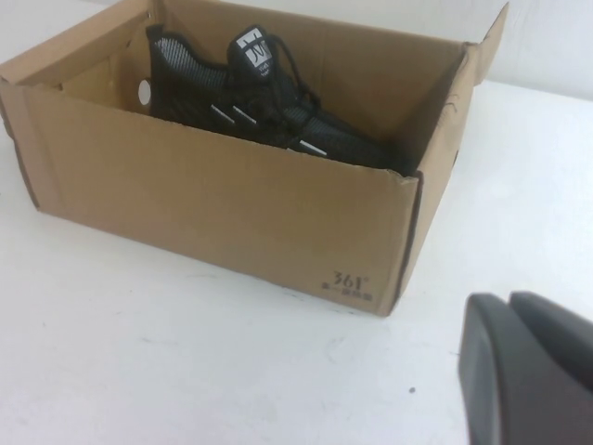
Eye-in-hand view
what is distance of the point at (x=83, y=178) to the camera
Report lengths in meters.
0.425
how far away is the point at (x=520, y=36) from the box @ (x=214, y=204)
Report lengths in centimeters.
45.2
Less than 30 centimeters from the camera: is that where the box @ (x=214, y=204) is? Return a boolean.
False
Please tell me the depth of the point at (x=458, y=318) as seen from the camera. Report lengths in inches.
15.4
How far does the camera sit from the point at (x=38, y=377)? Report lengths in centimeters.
35.5
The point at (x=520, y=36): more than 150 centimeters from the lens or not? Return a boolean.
False
